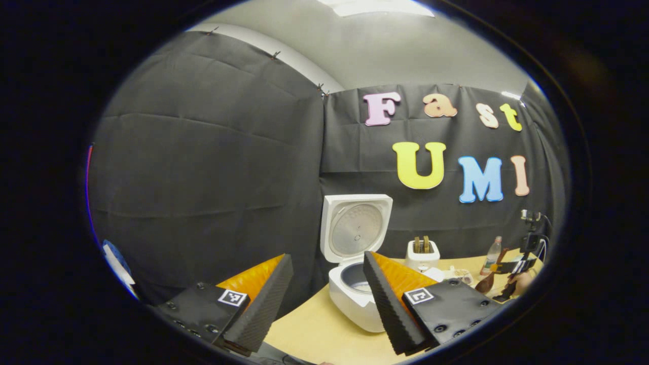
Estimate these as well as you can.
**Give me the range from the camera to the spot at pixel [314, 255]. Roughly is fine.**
110 cm, roughly.

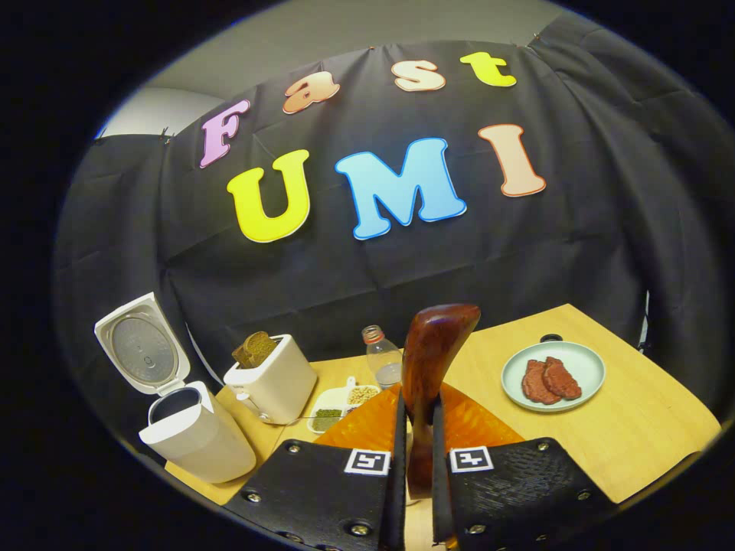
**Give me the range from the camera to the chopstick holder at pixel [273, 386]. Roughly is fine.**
46 cm, roughly.

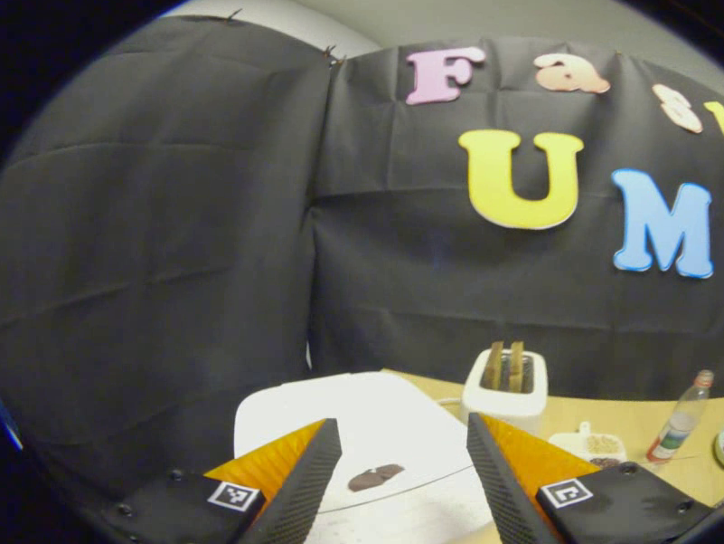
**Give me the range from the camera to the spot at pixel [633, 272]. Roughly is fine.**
51 cm, roughly.

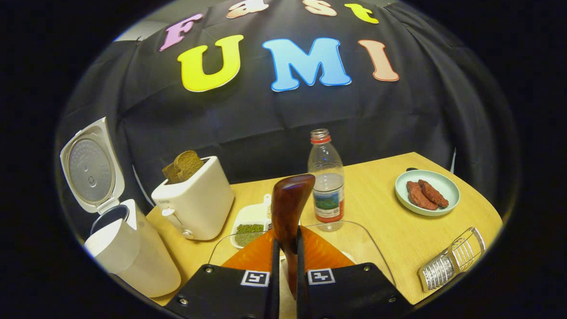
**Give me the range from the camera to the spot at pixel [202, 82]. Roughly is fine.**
56 cm, roughly.

